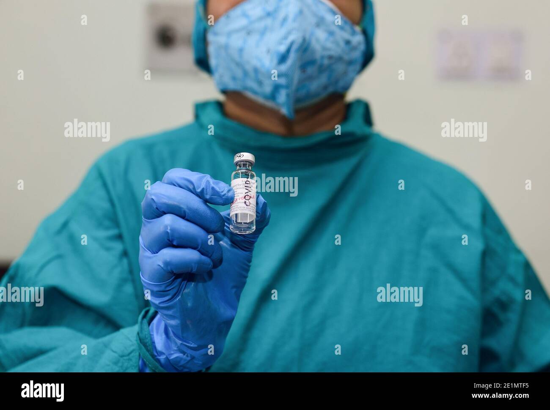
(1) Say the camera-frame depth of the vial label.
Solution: 554mm
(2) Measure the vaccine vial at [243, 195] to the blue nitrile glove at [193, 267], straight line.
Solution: 59mm
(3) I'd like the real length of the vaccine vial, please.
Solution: 55mm
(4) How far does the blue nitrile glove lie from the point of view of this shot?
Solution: 557mm
